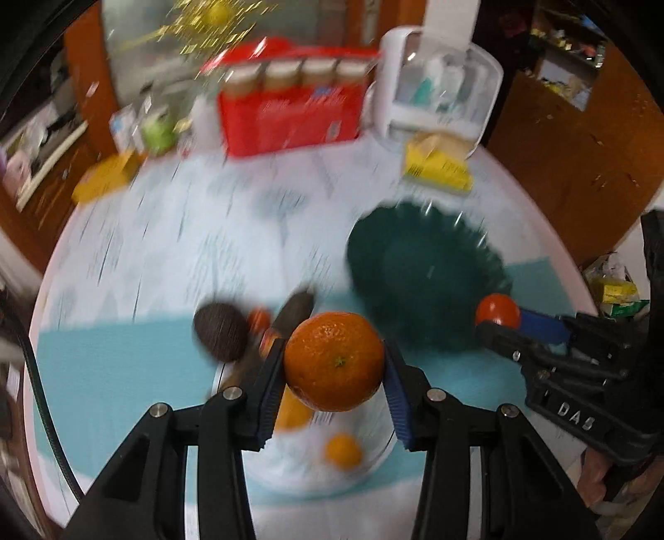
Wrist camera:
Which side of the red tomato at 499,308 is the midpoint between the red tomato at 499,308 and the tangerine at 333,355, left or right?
left
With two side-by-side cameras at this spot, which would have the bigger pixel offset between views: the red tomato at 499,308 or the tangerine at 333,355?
the tangerine
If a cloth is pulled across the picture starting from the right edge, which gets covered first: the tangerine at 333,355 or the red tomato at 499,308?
the red tomato
